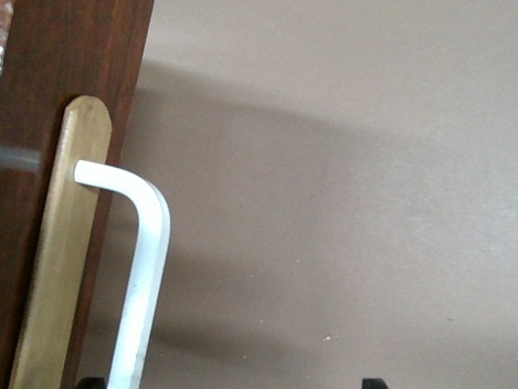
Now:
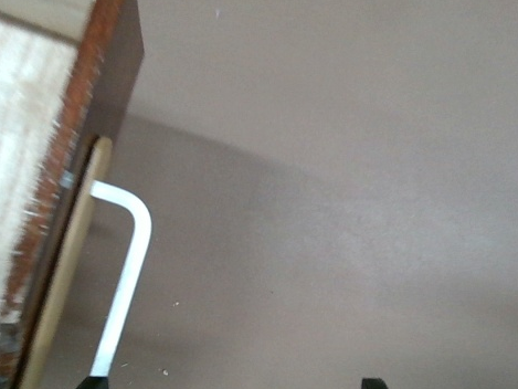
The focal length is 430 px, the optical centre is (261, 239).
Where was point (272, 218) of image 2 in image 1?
[444, 222]
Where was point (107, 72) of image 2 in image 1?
moved
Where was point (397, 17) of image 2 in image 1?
out of view
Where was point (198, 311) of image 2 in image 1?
[355, 346]
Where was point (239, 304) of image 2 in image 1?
[407, 336]
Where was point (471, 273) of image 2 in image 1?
out of view
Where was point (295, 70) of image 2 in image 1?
[461, 21]
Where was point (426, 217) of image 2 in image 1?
out of view
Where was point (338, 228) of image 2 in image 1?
out of view
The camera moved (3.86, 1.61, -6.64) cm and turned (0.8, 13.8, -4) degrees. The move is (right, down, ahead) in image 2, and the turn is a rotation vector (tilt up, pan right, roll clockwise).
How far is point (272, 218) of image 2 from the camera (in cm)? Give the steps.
Match in image 1: (444, 222)
Lens distortion: small
Corrected for the turn = (444, 222) rotated by (-0.8, -13.8, 4) degrees = (332, 237)
Parallax in x = 332 - 272 = 60 px
Pixels from centre = 332 - 261 = 71 px
Depth = (focal length * move right - pixels from centre * move ahead) / parallax = (430 * 3.86 - 71 * (-6.64)) / 60 = (1659.8 - (-471.44)) / 60 = 2131.24 / 60 = 35.5 cm
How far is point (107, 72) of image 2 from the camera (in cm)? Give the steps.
Match in image 1: it moved, so can't triangulate
Estimated depth: about 17.5 cm
